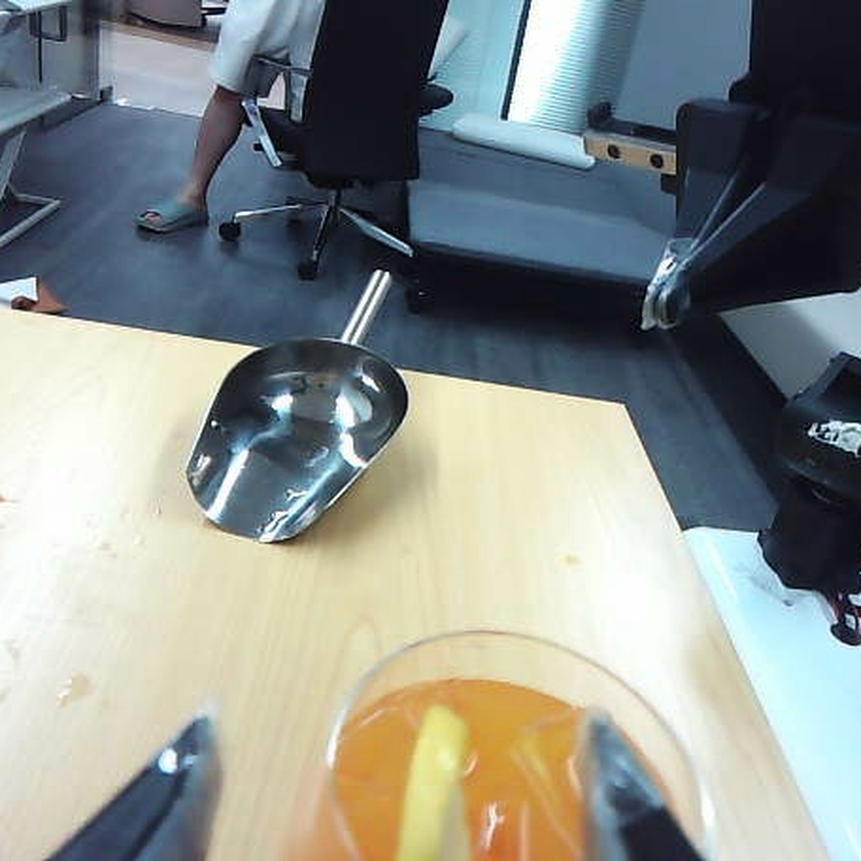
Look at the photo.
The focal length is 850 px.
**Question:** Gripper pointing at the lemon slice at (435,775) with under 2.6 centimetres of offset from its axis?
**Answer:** Nope

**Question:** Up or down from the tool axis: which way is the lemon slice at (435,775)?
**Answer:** down

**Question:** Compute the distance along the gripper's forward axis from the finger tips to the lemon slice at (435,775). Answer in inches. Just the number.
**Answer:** 1.3

